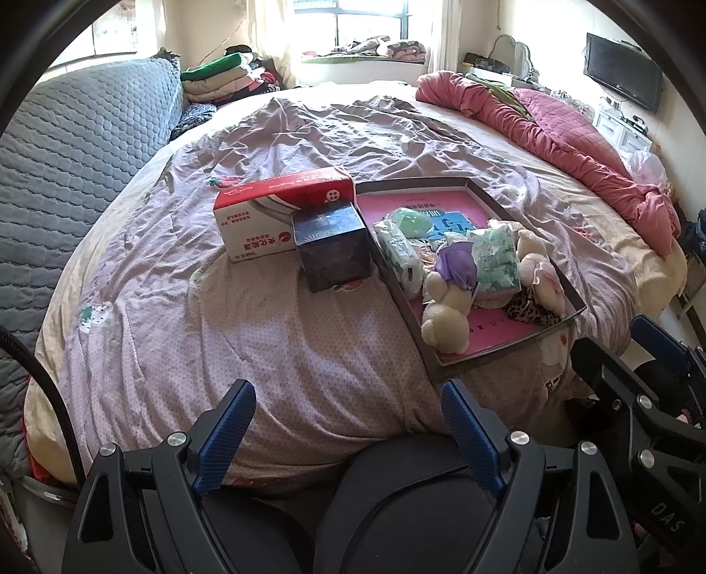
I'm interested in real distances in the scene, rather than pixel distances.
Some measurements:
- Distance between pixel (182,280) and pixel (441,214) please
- 38.4cm
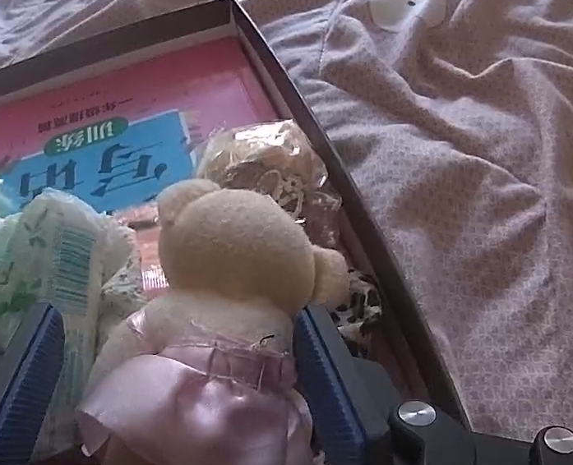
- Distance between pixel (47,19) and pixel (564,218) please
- 43.3cm
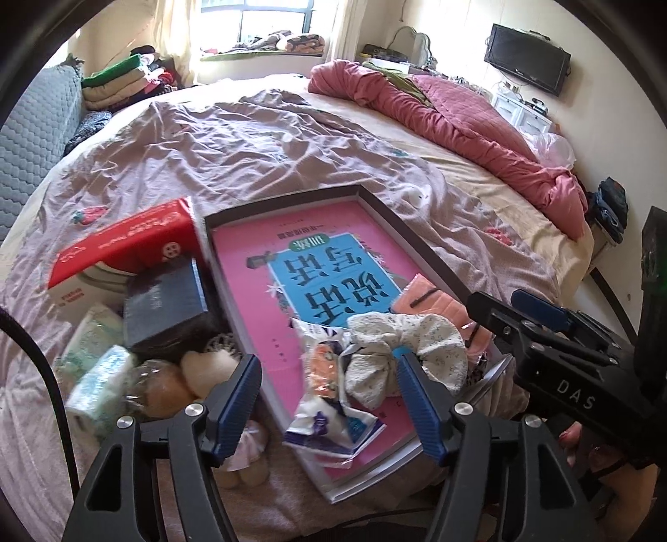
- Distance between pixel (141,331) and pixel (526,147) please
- 111.9cm
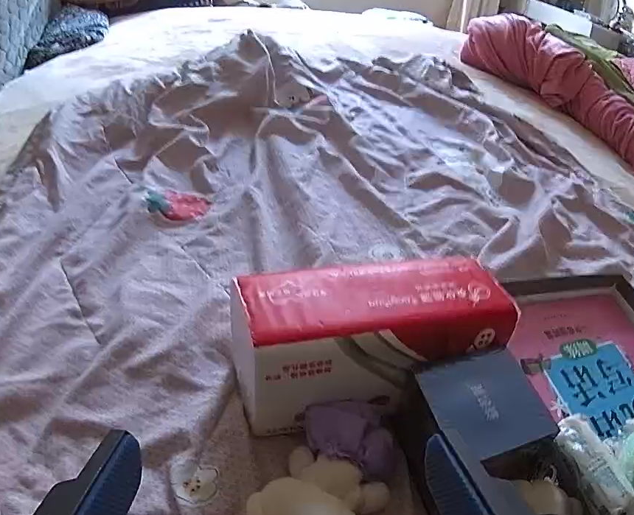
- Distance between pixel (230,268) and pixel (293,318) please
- 16.3cm
